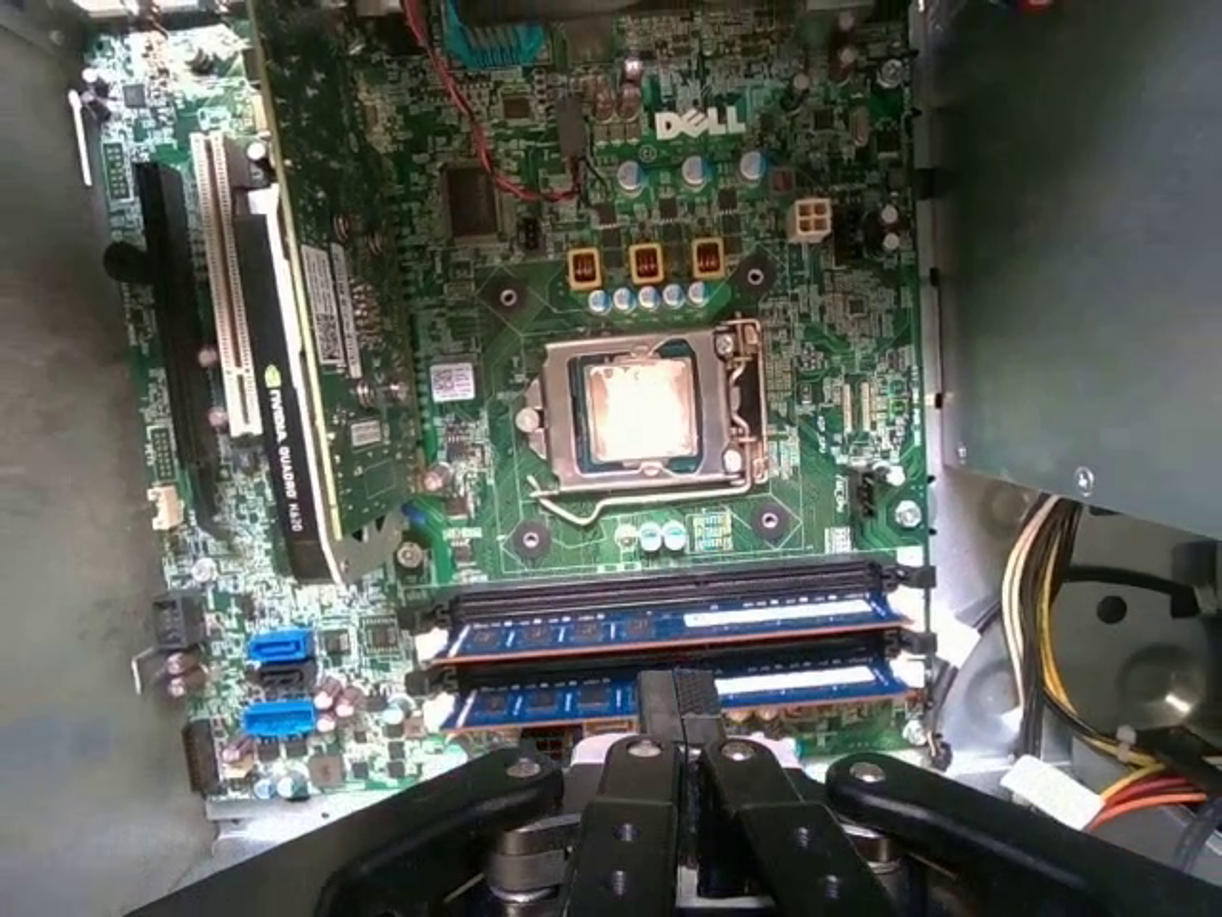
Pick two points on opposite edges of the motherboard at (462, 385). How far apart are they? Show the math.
Physical size ≈ 24.3 cm
Endpoints: (140, 409), (919, 352)
Size in the image = √((919 - 140)² + (409 - 352)²) = 781 px
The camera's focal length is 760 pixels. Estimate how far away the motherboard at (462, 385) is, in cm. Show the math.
Depth = focal length · physical size / size in the image = 760 · 24.3 / 781 = 23.6 cm
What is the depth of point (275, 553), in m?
0.239
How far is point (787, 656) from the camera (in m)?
0.224
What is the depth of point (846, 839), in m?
0.088
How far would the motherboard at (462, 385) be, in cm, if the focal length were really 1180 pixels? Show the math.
Depth = focal length · physical size / size in the image = 1180 · 24.3 / 781 = 36.7 cm
